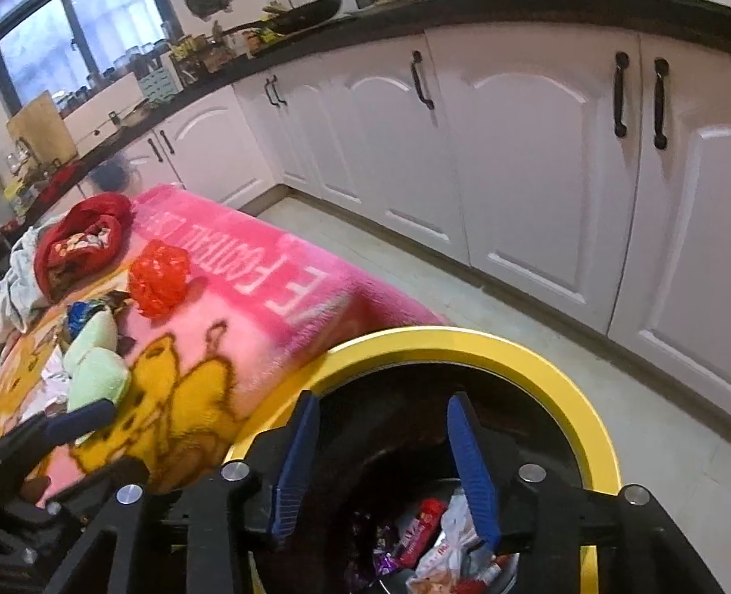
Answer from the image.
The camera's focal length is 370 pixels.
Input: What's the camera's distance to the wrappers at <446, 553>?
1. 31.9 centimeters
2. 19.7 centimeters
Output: 1. 31.9 centimeters
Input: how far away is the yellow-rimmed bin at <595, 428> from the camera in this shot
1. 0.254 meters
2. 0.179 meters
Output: 2. 0.179 meters
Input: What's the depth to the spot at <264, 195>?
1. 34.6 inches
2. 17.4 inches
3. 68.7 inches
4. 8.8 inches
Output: 3. 68.7 inches
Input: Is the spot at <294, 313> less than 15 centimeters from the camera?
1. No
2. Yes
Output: 1. No
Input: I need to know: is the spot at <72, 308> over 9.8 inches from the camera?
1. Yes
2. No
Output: 1. Yes
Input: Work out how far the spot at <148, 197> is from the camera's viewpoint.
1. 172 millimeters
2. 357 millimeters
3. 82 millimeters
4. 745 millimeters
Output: 4. 745 millimeters
